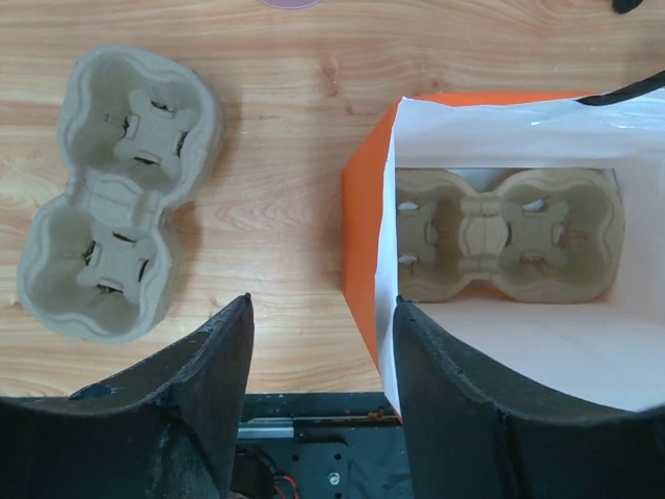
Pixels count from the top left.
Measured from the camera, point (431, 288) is 367mm away.
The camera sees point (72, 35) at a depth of 372mm.
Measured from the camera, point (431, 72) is 392mm away.
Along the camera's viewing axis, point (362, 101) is 391mm out.
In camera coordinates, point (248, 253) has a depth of 402mm.
